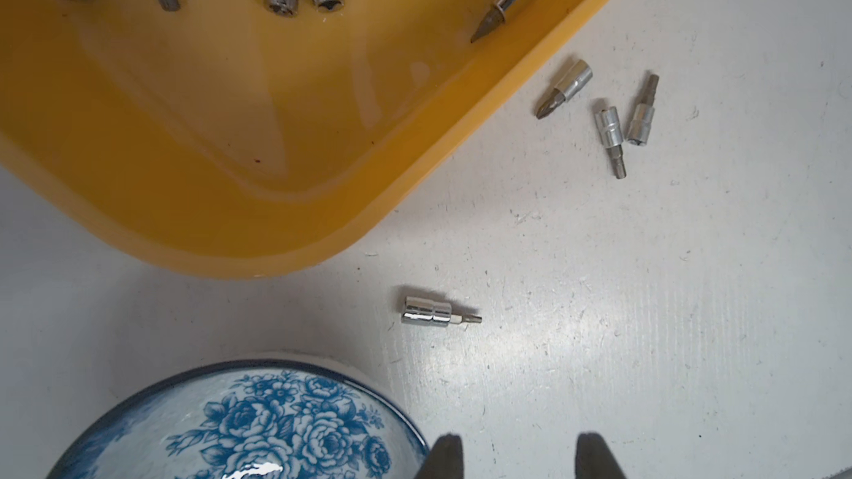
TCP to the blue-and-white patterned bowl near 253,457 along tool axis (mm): 42
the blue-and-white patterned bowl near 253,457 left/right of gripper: left
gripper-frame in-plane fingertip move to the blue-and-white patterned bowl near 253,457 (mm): left by 93, down by 74
